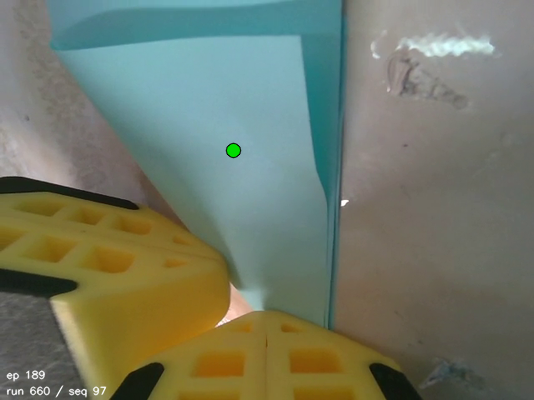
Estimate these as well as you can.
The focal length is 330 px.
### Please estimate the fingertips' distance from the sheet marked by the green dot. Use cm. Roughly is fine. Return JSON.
{"value_cm": 5}

